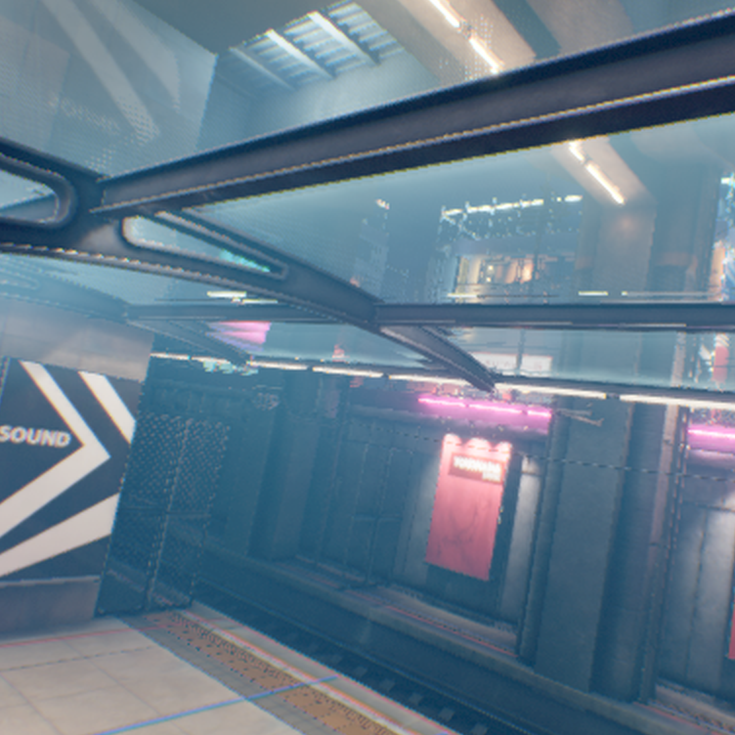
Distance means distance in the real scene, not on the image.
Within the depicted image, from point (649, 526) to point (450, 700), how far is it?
667 cm

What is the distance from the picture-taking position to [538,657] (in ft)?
50.2

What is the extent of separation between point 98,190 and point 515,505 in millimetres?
16473

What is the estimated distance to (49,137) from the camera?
14253 mm

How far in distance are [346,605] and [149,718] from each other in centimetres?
988

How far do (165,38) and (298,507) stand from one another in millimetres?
16049

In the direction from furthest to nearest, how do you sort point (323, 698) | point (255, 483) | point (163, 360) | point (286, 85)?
point (163, 360), point (255, 483), point (286, 85), point (323, 698)

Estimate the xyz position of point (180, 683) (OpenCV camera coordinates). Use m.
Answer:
(-3.43, 6.01, 12.42)

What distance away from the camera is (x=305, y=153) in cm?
416

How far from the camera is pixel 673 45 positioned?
248 centimetres

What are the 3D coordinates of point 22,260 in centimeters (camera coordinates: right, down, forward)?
(-683, -214, 1403)

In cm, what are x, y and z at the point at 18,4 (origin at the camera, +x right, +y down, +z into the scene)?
(-670, -713, 1376)

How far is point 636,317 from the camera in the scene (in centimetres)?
602

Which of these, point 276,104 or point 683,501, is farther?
point 276,104

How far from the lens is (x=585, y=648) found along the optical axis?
14.5 m

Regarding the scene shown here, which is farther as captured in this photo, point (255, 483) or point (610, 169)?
point (255, 483)

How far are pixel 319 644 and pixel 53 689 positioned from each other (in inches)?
334

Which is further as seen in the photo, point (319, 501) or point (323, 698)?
point (319, 501)

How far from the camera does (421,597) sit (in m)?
21.4

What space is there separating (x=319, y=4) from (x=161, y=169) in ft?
33.5

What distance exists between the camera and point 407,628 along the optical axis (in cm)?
1832

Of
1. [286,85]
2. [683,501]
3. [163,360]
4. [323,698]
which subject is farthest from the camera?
[163,360]

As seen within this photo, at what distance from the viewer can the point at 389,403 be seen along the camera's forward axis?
24.9 metres
